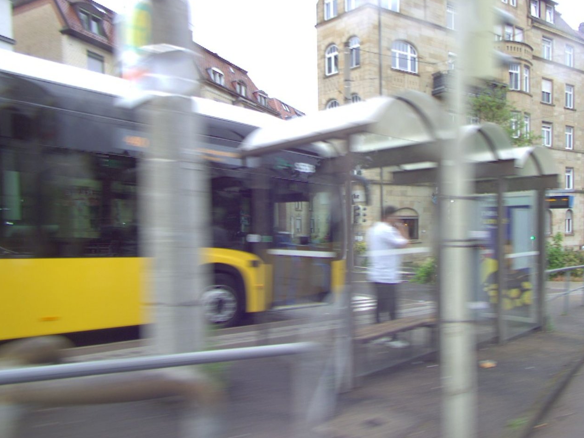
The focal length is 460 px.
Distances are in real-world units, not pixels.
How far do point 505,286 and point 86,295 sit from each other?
629 centimetres

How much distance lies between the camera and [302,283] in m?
8.30

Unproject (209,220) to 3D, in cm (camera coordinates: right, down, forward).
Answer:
(-66, 1, 365)

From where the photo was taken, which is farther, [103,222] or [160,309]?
[160,309]

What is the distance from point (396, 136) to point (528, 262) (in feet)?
11.3

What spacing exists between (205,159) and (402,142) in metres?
2.58

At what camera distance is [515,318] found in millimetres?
7109

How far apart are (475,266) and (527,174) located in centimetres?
506

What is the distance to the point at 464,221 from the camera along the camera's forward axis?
2.94m

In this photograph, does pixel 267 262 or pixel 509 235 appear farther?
pixel 267 262

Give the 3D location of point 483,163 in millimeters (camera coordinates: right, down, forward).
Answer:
(2569, -704, 6113)

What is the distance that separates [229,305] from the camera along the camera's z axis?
22.4 ft

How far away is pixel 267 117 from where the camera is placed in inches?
208

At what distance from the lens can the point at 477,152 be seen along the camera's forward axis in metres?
6.13

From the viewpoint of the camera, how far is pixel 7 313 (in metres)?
4.85

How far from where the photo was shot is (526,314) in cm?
712

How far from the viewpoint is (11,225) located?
15.9 feet

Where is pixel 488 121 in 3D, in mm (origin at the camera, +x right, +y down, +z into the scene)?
(2636, -1256, 6169)

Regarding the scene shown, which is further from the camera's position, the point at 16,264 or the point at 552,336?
the point at 552,336

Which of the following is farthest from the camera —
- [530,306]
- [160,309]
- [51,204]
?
[530,306]

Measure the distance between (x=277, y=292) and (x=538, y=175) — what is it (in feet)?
14.7

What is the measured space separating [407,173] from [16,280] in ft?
17.4

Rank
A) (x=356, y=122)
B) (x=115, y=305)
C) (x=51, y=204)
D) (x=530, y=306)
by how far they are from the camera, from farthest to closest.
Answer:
1. (x=530, y=306)
2. (x=115, y=305)
3. (x=51, y=204)
4. (x=356, y=122)
